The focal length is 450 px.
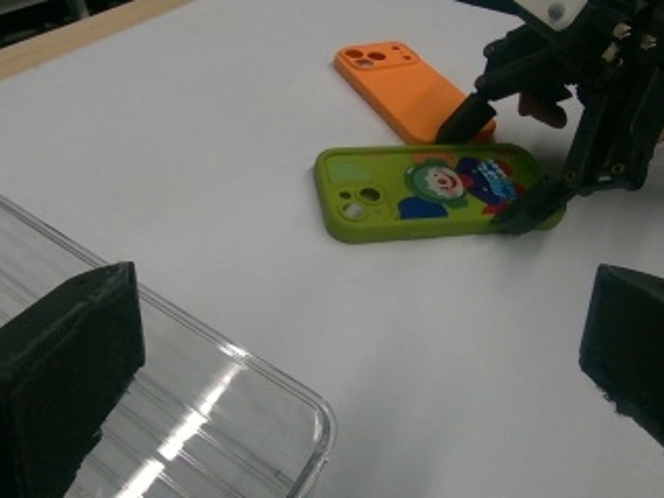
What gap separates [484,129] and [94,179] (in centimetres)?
27.2

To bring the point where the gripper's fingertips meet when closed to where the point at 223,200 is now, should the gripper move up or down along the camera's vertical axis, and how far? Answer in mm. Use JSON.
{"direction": "up", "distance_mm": 38}

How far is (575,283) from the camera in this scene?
25.8 cm

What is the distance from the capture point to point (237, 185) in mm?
286

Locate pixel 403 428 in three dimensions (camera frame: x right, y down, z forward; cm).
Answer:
(3.0, 7.6, 19.2)

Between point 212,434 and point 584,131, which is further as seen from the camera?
point 584,131

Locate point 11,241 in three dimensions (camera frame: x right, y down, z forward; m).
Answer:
(-0.174, -0.004, 0.239)

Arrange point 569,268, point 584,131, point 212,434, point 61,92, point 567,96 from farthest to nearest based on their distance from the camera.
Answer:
point 61,92, point 567,96, point 569,268, point 584,131, point 212,434

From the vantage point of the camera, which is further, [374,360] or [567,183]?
[567,183]

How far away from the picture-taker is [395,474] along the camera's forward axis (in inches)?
7.06

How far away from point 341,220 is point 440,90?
184 millimetres

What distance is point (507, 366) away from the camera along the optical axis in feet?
0.71

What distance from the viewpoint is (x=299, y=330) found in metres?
0.22

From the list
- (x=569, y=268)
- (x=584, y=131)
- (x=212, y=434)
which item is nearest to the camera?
(x=212, y=434)

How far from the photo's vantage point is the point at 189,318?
21.8 centimetres

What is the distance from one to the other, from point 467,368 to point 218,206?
16.7cm

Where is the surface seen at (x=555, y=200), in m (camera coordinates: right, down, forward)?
(0.119, -0.026, 0.244)

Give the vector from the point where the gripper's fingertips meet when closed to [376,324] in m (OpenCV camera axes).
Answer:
(0.015, 0.030, 0.112)

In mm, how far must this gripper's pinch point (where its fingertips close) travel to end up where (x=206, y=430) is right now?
113

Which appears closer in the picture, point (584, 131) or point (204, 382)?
point (204, 382)

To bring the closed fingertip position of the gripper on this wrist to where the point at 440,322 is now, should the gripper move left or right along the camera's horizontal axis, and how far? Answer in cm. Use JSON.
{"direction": "right", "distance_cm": 4.8}

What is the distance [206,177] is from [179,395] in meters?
0.15

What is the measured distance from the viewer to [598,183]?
0.23m

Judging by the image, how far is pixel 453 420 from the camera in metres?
0.20

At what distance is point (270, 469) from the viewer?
0.17 metres

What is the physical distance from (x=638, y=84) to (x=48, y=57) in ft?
1.56

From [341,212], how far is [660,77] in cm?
16.9
